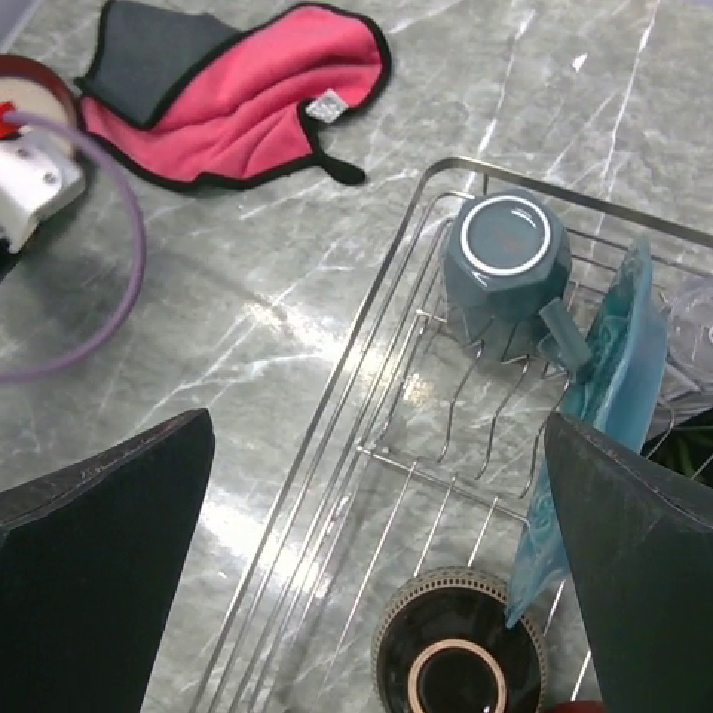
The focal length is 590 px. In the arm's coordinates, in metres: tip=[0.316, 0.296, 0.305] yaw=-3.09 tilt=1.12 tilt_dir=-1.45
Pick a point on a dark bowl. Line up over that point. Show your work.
Dark bowl: at (446, 654)
Spot straight below the gripper: (447, 472)
Gap right in the image ~ 0.004 m
Gap up in the image ~ -0.103 m
Image right, in the arm's axes = (cos(yaw), sin(yaw)) = (cos(-3.09), sin(-3.09)) = (-0.999, -0.052)
Image up, in the arm's axes = (-sin(yaw), cos(yaw)) = (0.052, -0.999)
Move = gap right * image right + gap up * image up = 0.004 * (-0.999, -0.052) + (-0.103) * (0.052, -0.999) = (-0.009, 0.103) m
Target = tip + move = (0.316, 0.296) + (-0.009, 0.103) = (0.307, 0.399) m
Distance to move = sqrt((-0.009)**2 + 0.103**2) = 0.103 m
Lined up to begin with (within 0.02 m)? 0.103 >= 0.02, so no
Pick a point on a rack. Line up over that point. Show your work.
Rack: at (412, 471)
Spot straight below the gripper: (447, 472)
Gap right in the image ~ -0.025 m
Gap up in the image ~ 0.001 m
Image right, in the arm's axes = (cos(yaw), sin(yaw)) = (cos(-3.09), sin(-3.09)) = (-0.999, -0.052)
Image up, in the arm's axes = (-sin(yaw), cos(yaw)) = (0.052, -0.999)
Move = gap right * image right + gap up * image up = -0.025 * (-0.999, -0.052) + 0.001 * (0.052, -0.999) = (0.025, 0.000) m
Target = tip + move = (0.316, 0.296) + (0.025, 0.000) = (0.341, 0.296) m
Distance to move = sqrt(0.025**2 + 0.000**2) = 0.025 m
Lined up to begin with (within 0.02 m)? 0.025 >= 0.02, so no
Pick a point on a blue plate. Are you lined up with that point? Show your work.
Blue plate: at (614, 378)
Spot straight below the gripper: (447, 472)
Gap right in the image ~ 0.076 m
Gap up in the image ~ 0.026 m
Image right, in the arm's axes = (cos(yaw), sin(yaw)) = (cos(-3.09), sin(-3.09)) = (-0.999, -0.052)
Image up, in the arm's axes = (-sin(yaw), cos(yaw)) = (0.052, -0.999)
Move = gap right * image right + gap up * image up = 0.076 * (-0.999, -0.052) + 0.026 * (0.052, -0.999) = (-0.075, -0.030) m
Target = tip + move = (0.316, 0.296) + (-0.075, -0.030) = (0.241, 0.266) m
Distance to move = sqrt((-0.075)**2 + (-0.030)**2) = 0.081 m
Lined up (within 0.02 m)? 0.081 >= 0.02, so no
